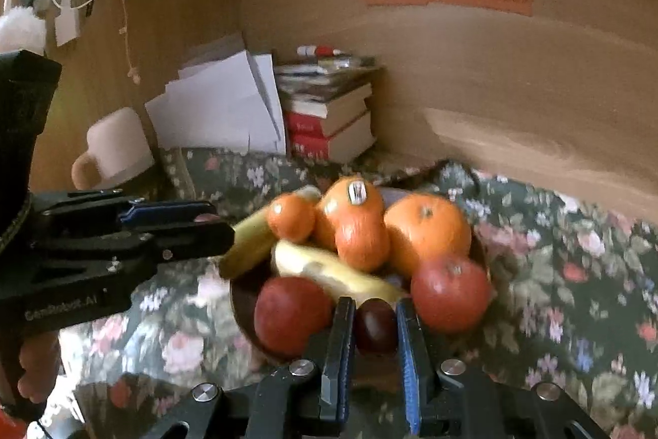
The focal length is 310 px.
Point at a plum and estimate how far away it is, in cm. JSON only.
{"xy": [376, 325], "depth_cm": 11.2}
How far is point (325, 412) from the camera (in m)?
0.065
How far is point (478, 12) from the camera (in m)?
0.261
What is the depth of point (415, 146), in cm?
41.0
